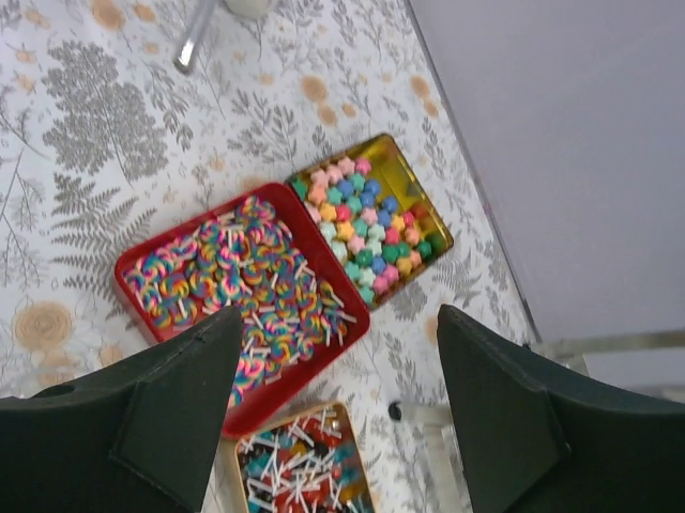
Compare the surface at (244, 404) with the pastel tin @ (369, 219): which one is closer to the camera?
the surface at (244, 404)
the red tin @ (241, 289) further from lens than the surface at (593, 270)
no
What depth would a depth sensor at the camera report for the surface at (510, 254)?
68.3 cm
